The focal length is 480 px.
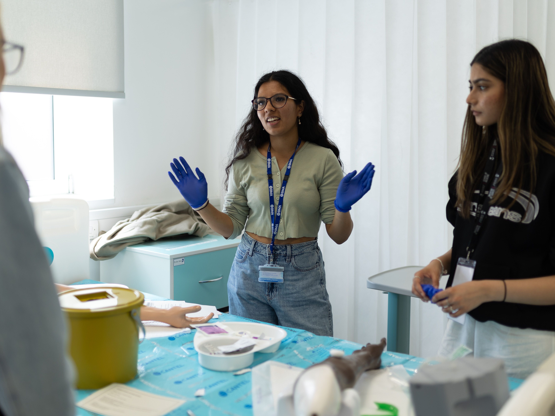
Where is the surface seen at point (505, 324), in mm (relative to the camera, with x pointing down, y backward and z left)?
(284, -1180, -557)

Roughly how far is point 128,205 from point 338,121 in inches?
54.2

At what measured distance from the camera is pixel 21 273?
1.68ft

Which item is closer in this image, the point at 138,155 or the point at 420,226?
the point at 420,226

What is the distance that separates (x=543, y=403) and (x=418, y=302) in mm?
2021

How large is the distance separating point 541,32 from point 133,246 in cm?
238

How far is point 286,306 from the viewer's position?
179 centimetres

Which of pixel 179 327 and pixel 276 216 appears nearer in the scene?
pixel 179 327

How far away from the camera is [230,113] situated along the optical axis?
330cm

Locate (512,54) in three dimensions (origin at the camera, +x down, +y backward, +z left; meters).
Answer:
(-0.37, -1.15, -0.56)

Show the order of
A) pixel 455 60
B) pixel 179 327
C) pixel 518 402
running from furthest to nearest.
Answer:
pixel 455 60 → pixel 179 327 → pixel 518 402

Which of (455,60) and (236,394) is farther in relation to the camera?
(455,60)

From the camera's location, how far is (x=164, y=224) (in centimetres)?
280

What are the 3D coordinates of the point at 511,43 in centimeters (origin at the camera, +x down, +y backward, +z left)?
(-40, -117, -57)

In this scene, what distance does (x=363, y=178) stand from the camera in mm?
1686

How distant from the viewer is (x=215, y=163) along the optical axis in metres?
3.44

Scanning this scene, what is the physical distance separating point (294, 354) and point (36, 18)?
2.16m

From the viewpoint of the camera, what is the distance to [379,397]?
101 centimetres

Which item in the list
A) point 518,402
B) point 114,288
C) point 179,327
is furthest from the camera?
point 179,327

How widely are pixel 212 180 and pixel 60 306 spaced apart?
113 inches

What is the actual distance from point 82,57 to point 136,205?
0.92m

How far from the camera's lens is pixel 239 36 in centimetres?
312

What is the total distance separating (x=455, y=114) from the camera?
2382 mm
